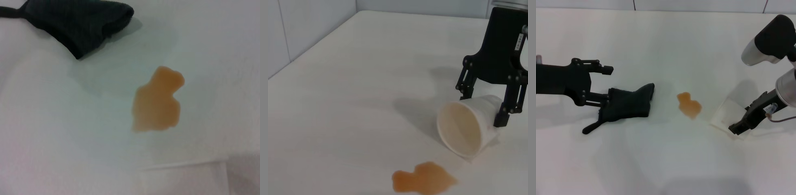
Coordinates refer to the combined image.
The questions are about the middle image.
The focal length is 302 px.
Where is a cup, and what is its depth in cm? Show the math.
Location: (465, 127)
Edges: (466, 99), (477, 155)
Span in pixels = √((477 - 466)² + (155 - 99)²) = 57 px
Physical span ≈ 7.4 cm
Distance from the camera = focal length · physical span / span in pixels = 302 · 7.4 / 57 = 39.2 cm
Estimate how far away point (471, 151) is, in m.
0.411
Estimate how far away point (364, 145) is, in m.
0.440
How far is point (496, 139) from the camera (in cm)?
44.2
